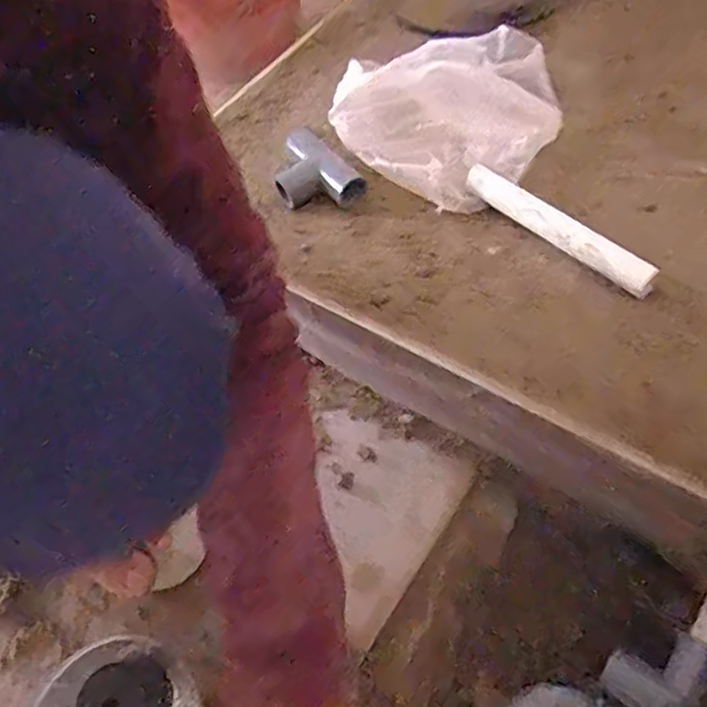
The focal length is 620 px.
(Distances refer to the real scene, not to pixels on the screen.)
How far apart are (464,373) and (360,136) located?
8.68 inches

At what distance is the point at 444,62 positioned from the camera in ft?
1.580

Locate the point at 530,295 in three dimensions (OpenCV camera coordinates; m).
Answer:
(0.127, -0.042, 0.443)

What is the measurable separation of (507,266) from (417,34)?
0.282 meters

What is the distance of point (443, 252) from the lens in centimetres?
47.3

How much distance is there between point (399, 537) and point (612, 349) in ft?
0.666

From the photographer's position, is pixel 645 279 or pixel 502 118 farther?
pixel 502 118

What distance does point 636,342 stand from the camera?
410 millimetres

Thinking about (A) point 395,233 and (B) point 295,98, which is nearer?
(A) point 395,233

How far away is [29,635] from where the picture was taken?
0.446 m

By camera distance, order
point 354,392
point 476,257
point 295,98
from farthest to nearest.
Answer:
1. point 295,98
2. point 354,392
3. point 476,257

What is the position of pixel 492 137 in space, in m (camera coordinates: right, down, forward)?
(0.108, -0.167, 0.481)

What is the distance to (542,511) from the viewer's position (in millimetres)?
447

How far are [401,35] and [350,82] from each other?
14.3 centimetres

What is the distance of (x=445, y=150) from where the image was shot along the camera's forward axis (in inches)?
19.30

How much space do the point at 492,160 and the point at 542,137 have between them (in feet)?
0.130

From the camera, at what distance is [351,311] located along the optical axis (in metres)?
0.452

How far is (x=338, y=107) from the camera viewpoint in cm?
50.8

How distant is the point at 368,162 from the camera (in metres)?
0.502

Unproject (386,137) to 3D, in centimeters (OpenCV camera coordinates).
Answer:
(2.7, -17.3, 49.8)

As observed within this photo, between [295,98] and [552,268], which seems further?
[295,98]

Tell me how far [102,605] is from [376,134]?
411mm

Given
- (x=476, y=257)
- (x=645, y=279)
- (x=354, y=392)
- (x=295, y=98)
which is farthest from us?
(x=295, y=98)
